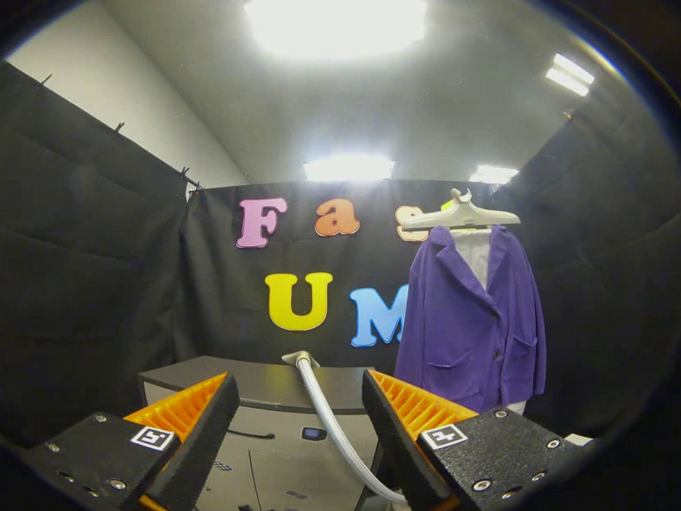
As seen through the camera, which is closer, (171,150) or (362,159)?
(171,150)

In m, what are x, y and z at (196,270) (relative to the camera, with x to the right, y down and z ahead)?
(-0.670, 0.076, 1.106)

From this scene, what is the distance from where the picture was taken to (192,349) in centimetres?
98.4

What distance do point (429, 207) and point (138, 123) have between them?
174.7 cm

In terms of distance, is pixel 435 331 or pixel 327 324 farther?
pixel 327 324

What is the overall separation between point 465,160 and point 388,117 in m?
1.230

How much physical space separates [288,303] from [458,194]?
34.45 inches

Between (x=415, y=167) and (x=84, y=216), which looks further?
(x=415, y=167)

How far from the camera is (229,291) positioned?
1.122 metres

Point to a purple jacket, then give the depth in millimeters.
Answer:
(474, 324), 590 millimeters

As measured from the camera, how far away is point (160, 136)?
119.9cm

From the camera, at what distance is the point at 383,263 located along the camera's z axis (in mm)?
1272

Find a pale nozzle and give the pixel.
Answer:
(298, 356)

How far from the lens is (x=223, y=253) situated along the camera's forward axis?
3.873ft

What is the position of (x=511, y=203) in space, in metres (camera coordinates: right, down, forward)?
(1.007, -0.348, 1.281)

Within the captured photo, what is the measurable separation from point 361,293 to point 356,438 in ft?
2.851

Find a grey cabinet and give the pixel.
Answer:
(267, 454)

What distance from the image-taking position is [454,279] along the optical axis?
63.0 cm

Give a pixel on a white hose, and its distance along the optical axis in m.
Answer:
(332, 429), 0.344 m

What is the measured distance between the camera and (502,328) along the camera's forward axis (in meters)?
0.567

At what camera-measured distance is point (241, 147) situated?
231.3 centimetres

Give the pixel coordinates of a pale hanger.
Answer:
(460, 215)
